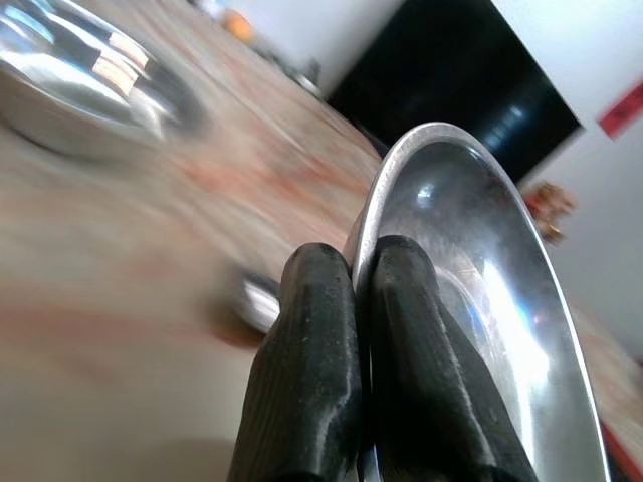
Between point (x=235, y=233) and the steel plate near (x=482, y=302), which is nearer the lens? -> The steel plate near (x=482, y=302)
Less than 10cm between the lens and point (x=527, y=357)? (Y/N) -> N
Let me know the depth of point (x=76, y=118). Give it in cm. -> 20.9cm
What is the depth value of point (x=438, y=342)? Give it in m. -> 0.062m
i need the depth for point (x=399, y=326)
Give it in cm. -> 6.5cm
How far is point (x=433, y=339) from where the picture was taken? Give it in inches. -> 2.5in
